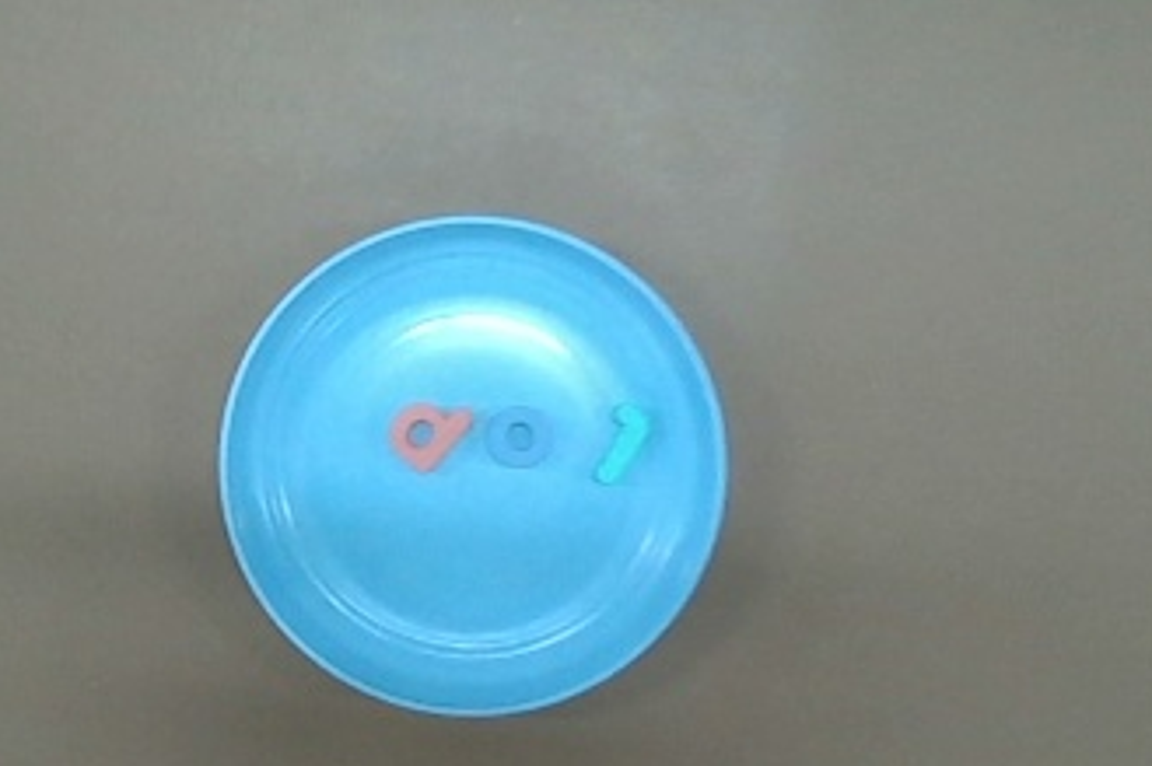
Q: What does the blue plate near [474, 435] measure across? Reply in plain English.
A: The blue plate near [474, 435] has a width of 197 millimetres.
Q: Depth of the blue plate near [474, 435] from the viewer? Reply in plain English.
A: The camera sees the blue plate near [474, 435] at a depth of 547 millimetres.
